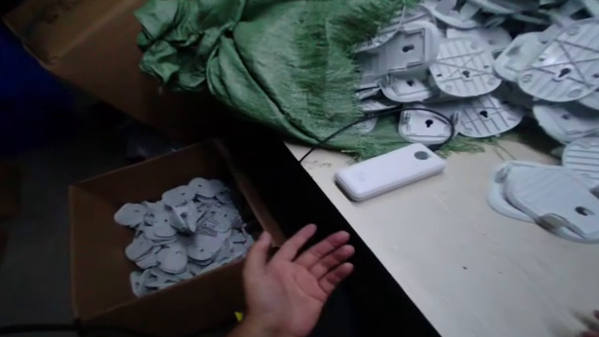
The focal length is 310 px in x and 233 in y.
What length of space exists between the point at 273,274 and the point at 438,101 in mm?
428

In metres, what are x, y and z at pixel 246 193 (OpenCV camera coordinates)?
(-0.158, 0.101, 0.894)

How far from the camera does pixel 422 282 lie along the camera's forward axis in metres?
0.364

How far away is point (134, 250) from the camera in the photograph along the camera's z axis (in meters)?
1.088

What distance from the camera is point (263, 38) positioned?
50.5 centimetres

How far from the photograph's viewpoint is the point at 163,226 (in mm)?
1109

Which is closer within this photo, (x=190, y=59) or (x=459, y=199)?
(x=459, y=199)

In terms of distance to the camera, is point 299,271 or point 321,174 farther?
point 321,174

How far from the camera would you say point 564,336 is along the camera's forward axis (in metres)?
0.316

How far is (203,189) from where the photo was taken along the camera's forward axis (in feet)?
3.935

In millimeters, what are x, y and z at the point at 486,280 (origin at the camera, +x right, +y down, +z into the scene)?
(212, 171, 363)

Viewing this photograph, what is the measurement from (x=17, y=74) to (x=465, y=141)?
1968mm

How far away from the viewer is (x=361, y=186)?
44.0cm

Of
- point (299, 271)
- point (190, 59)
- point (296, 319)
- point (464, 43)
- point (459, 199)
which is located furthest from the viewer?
point (190, 59)

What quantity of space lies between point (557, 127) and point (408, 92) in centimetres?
20.2

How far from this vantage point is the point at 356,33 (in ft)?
1.567

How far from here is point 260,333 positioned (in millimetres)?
271

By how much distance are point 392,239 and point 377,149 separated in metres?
0.189

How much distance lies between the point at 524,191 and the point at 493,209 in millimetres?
47

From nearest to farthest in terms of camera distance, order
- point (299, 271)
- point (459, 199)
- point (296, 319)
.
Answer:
point (296, 319) → point (299, 271) → point (459, 199)

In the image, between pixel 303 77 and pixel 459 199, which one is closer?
pixel 459 199

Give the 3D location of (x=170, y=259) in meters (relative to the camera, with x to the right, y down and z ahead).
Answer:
(-0.459, 0.432, 1.043)

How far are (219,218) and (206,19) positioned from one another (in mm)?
793
